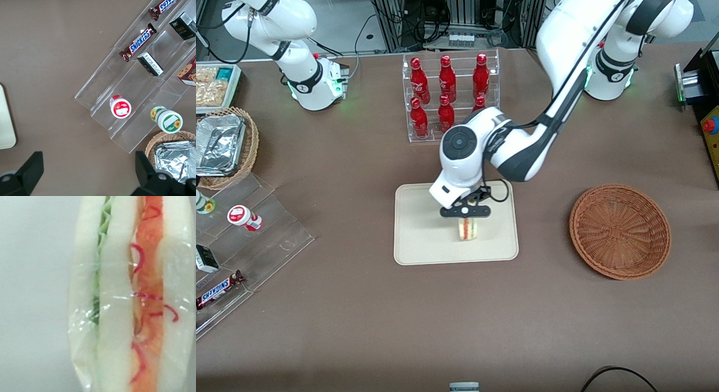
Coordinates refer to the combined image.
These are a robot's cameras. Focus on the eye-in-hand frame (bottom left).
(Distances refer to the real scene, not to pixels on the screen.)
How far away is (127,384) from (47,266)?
0.150 m

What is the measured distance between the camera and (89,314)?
0.144m

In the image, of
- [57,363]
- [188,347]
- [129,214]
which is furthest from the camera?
[57,363]

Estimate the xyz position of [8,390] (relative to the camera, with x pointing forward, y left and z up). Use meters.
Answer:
(0.294, 0.065, -0.071)

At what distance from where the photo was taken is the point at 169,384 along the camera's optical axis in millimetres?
127

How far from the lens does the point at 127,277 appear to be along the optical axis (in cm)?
14.3

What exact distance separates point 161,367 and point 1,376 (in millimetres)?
190

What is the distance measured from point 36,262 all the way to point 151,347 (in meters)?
0.151

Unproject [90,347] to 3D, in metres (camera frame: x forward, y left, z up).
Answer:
(0.140, 0.002, -0.019)

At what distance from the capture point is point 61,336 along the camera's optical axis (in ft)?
0.902

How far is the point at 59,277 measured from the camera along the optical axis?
26.3 cm

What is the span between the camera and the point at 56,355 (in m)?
0.279

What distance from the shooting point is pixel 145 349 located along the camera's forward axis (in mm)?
131

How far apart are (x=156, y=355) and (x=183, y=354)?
0.010m

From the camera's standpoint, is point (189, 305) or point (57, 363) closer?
point (189, 305)

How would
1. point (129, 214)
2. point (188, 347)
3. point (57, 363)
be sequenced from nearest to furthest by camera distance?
point (188, 347) → point (129, 214) → point (57, 363)

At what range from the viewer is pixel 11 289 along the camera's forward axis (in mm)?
272

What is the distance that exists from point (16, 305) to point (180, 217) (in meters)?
0.161

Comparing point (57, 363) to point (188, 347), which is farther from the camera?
point (57, 363)

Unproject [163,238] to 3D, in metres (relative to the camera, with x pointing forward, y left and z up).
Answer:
(0.145, -0.026, 0.022)

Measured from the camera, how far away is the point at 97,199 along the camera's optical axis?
0.558 feet

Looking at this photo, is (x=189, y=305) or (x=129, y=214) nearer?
(x=189, y=305)

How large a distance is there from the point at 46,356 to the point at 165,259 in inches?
6.47
